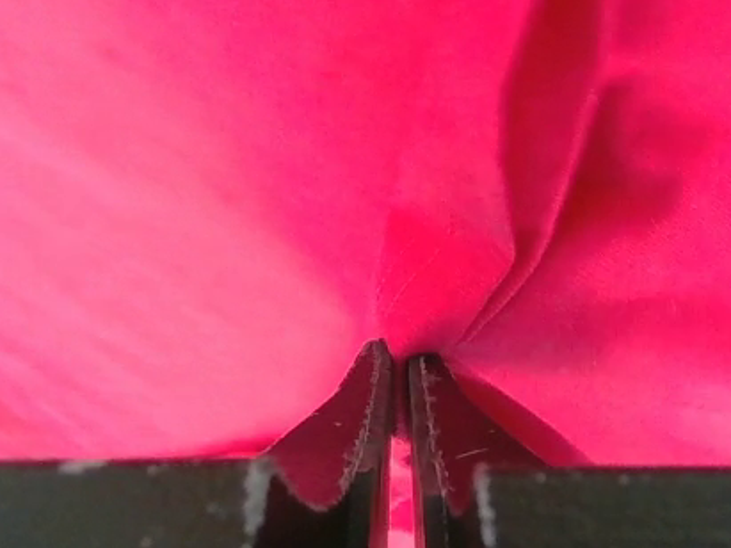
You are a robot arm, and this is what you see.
the spot at pixel (281, 24) depth beyond the spot at pixel (623, 27): 3.0 centimetres
depth of the spot at pixel (365, 40): 15.0 centimetres
the spot at pixel (594, 290) depth (from camera): 15.8 centimetres
measured depth of the spot at pixel (230, 143): 18.8 centimetres
the spot at pixel (157, 164) distance to camera: 20.9 centimetres
depth reading for the spot at pixel (449, 2): 13.9 centimetres
